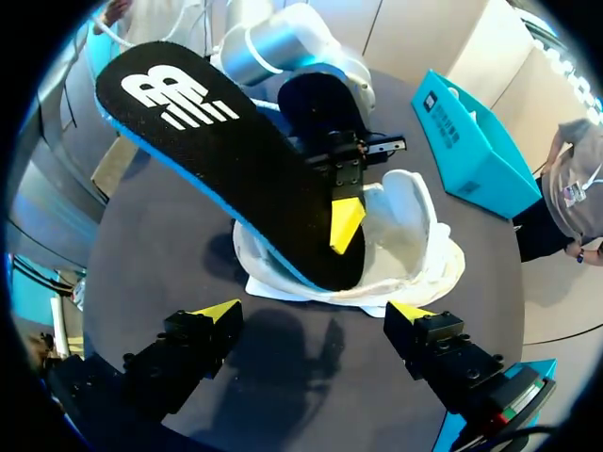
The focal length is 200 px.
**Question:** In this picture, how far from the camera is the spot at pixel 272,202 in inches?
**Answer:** 3.9 inches.

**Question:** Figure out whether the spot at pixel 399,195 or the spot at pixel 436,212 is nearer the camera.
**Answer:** The spot at pixel 399,195.

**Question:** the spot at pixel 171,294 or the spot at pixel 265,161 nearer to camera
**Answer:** The spot at pixel 265,161.

